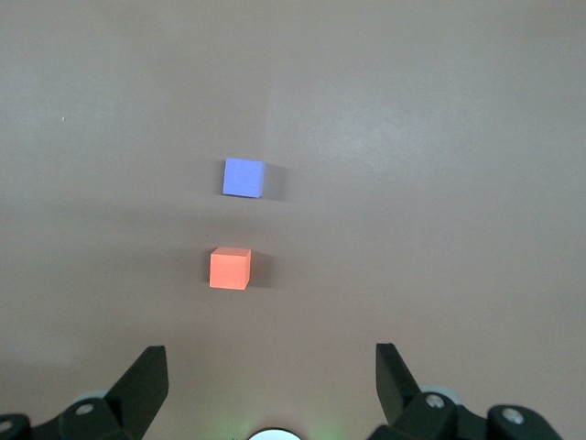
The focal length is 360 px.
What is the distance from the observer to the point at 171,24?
61.7 centimetres

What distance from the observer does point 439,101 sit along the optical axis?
62.4 cm

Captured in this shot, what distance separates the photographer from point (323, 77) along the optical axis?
0.62m

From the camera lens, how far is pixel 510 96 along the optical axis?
618mm

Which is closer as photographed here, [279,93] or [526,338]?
[279,93]

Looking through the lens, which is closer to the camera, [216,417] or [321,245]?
[321,245]

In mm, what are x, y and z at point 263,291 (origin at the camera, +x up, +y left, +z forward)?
(-135, 62, 688)

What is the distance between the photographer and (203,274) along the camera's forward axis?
2.250 ft

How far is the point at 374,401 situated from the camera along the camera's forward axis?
0.72 metres

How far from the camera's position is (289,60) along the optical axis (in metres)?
0.62

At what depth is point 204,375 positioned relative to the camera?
0.72 m

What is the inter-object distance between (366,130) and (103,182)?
0.50 metres

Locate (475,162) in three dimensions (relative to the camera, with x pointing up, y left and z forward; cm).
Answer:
(10.6, -32.7, 63.8)

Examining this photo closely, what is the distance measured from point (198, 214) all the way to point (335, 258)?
10.74 inches

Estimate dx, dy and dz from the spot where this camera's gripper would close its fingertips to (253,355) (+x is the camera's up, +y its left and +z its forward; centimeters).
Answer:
(-20.8, 7.4, 54.5)

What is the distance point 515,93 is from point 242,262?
564mm

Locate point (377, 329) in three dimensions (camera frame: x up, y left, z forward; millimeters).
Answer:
(-211, -161, 692)

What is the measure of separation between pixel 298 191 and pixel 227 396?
44.5cm

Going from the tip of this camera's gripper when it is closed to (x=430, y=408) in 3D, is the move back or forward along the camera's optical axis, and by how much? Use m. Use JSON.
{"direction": "back", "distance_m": 0.063}

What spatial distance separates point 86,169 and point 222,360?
0.45 metres

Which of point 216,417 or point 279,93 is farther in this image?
point 216,417

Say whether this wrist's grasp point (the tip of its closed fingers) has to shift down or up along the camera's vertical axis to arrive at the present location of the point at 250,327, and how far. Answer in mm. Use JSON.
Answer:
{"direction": "down", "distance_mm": 150}

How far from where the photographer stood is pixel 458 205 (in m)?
0.65

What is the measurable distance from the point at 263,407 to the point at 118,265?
0.41 metres

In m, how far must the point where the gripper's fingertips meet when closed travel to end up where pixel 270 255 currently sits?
0.51
